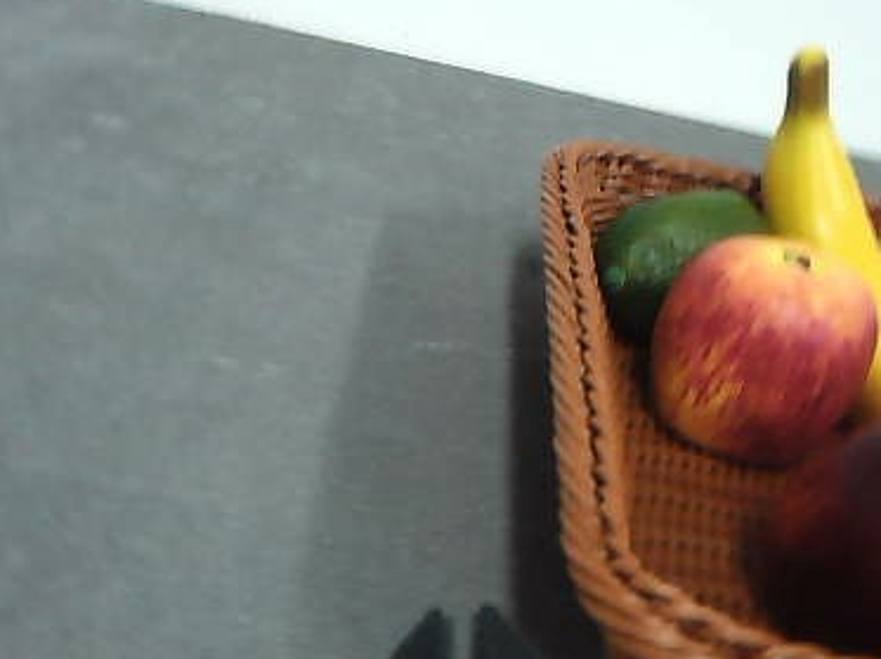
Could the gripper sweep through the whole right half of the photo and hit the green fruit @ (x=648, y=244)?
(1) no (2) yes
2
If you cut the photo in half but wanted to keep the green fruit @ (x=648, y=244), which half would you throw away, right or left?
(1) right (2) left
2
